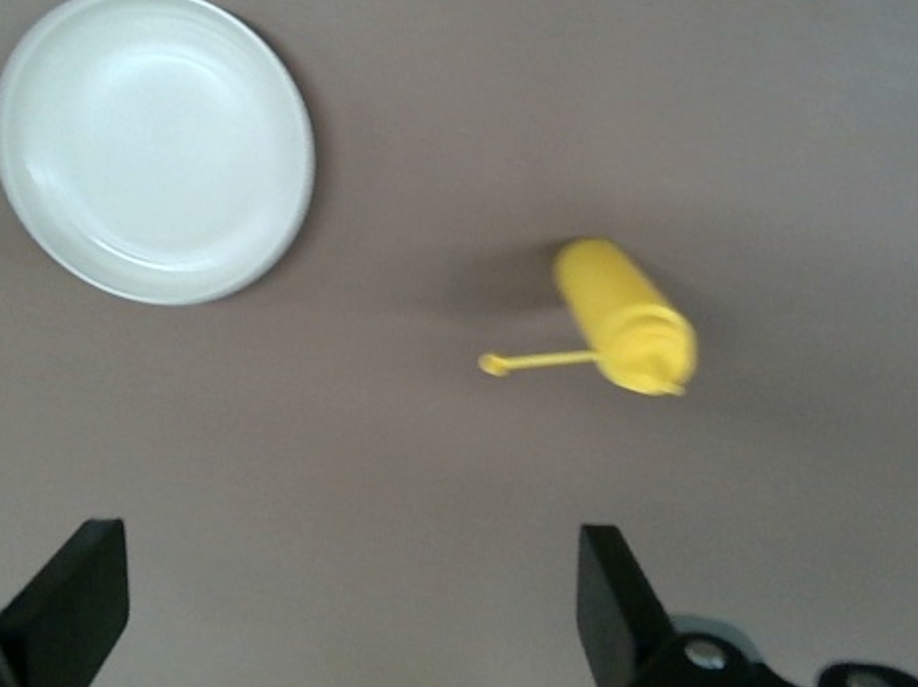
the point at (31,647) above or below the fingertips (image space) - below
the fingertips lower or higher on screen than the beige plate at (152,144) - lower
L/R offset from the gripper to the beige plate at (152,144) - left: 15.5 centimeters
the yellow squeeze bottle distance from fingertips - 25.9 centimeters
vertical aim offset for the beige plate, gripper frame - up: 9.7 centimeters
